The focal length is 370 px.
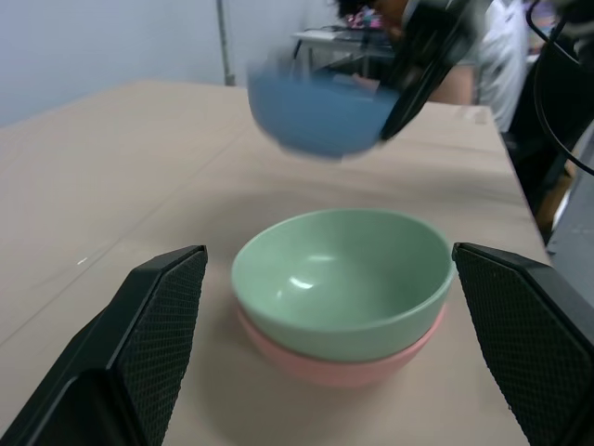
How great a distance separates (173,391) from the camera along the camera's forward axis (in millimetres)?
76

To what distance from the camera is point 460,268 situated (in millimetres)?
101

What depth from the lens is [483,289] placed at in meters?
0.088

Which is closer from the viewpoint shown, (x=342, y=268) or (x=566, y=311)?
(x=566, y=311)

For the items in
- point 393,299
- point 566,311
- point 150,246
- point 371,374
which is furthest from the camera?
point 150,246

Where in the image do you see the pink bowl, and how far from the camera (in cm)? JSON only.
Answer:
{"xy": [334, 367], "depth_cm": 18.9}

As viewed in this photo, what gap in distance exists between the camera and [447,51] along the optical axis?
0.888ft

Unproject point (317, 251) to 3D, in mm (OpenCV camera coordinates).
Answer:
(16, 21, 287)

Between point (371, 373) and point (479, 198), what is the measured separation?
0.307 meters

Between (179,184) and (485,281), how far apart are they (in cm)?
42.9

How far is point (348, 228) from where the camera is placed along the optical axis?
0.930 feet

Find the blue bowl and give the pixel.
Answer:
(316, 112)

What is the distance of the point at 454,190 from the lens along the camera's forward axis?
0.436m

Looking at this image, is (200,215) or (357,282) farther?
(200,215)

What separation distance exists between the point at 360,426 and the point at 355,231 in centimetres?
13.4

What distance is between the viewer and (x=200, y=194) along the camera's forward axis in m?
0.439

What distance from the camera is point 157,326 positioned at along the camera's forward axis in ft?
0.223

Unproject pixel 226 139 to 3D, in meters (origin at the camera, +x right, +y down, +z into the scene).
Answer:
(-0.111, -0.134, 0.581)
